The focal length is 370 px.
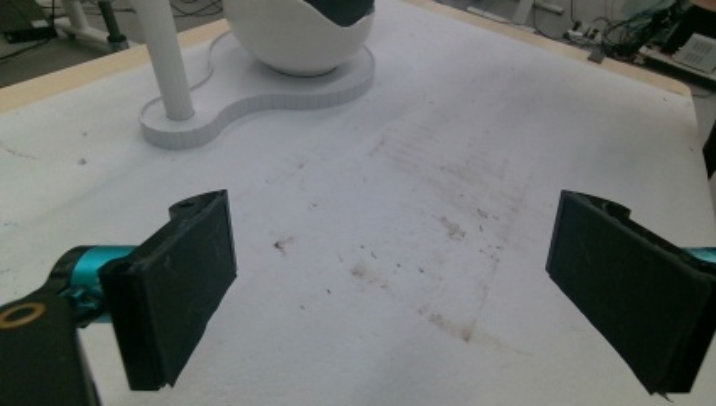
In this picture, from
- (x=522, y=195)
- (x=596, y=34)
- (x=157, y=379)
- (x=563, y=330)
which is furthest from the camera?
(x=596, y=34)

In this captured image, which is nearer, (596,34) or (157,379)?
(157,379)

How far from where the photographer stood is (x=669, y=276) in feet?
0.218

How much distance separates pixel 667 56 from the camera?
7.210ft

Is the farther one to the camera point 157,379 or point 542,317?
point 542,317

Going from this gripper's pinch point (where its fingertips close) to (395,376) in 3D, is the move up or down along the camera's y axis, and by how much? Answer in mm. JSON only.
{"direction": "down", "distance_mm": 77}

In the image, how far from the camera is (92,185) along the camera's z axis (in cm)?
23.9

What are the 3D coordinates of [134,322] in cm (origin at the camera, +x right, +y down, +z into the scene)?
(-3.7, 2.0, 6.1)

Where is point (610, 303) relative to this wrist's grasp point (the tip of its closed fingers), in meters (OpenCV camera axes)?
(0.047, 0.015, -0.032)

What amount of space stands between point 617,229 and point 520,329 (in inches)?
5.71

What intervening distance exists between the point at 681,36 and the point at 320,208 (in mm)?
2906

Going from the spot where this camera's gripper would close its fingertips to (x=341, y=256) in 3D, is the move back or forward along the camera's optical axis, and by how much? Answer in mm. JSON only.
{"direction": "forward", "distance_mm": 111}

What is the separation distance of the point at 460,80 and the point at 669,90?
11.91 inches

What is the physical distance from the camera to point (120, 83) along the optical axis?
32.6cm

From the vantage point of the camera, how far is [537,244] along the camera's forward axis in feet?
0.825

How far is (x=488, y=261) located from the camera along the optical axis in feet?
0.773

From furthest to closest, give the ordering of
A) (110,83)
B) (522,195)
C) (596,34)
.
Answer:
(596,34) > (110,83) > (522,195)

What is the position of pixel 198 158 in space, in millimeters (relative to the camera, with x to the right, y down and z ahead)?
(-118, -33, 270)

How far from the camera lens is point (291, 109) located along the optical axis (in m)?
0.328

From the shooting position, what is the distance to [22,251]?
0.656 feet

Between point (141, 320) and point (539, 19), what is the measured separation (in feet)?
10.487

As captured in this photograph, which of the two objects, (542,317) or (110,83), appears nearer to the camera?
(542,317)

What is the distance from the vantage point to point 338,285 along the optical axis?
21.0cm

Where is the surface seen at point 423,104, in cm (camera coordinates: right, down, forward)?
(6.5, -9.9, 36.7)

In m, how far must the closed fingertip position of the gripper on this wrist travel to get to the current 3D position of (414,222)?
0.142

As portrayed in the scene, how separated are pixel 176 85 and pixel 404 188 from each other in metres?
0.181

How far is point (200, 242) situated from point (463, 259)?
0.618 feet
